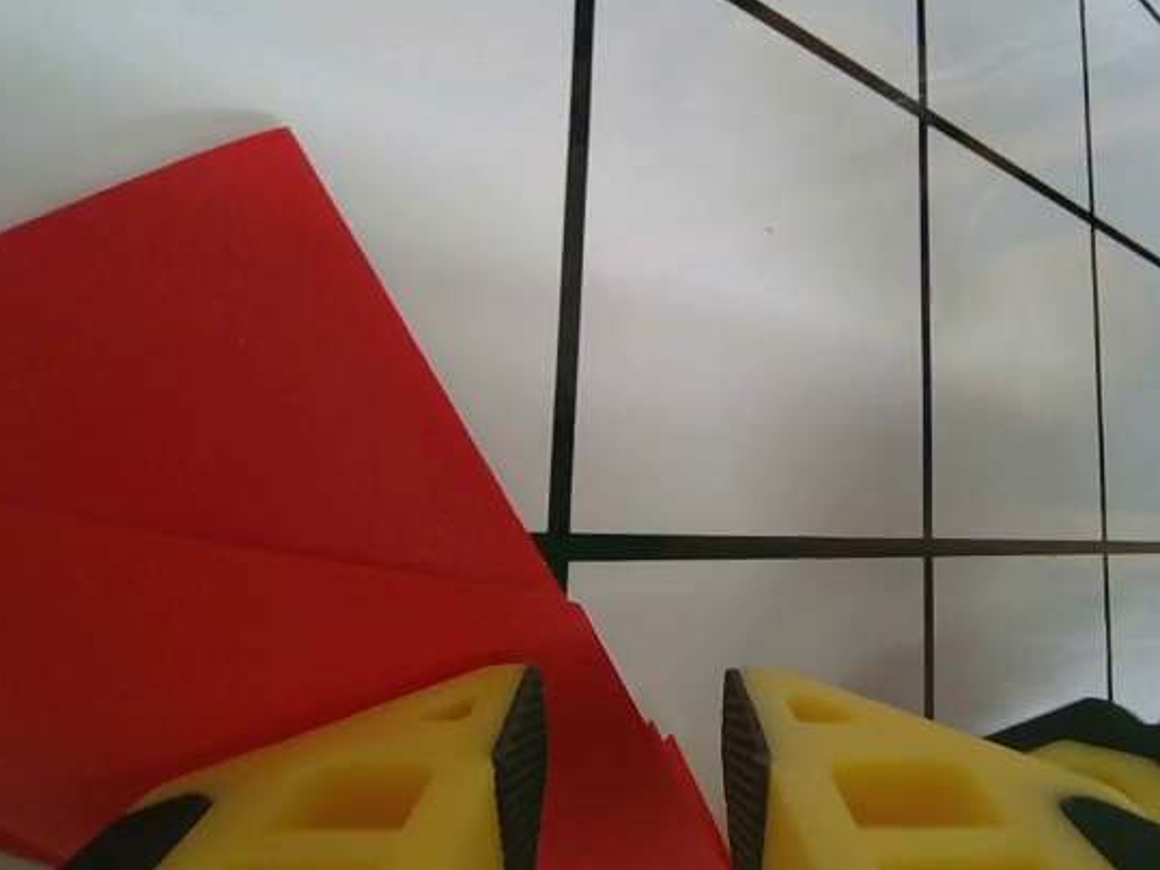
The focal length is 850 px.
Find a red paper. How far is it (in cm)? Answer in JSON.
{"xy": [179, 356], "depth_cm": 8.6}
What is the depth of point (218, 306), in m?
0.089
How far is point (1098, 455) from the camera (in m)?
0.251
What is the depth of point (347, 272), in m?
0.098
